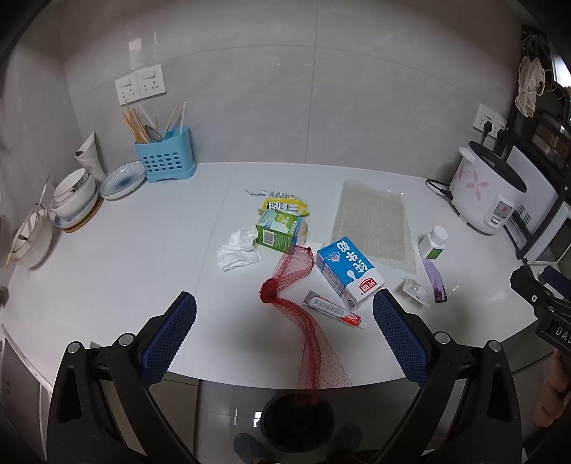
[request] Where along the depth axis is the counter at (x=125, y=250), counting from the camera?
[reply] Around 394 mm.
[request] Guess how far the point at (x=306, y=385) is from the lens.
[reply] Around 253 mm.
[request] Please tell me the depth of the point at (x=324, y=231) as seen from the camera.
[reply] Around 439 mm.
